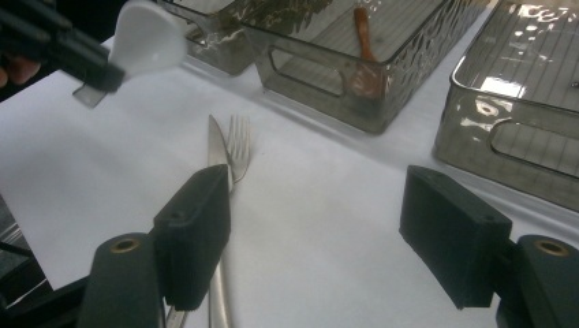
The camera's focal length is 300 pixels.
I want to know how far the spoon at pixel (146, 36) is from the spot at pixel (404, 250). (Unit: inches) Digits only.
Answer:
9.0
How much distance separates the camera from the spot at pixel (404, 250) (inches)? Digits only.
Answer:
8.0
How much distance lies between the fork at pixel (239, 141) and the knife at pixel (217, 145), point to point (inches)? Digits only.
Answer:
0.8
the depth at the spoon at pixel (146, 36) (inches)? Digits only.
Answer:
7.8
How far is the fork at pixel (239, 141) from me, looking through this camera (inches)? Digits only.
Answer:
11.3
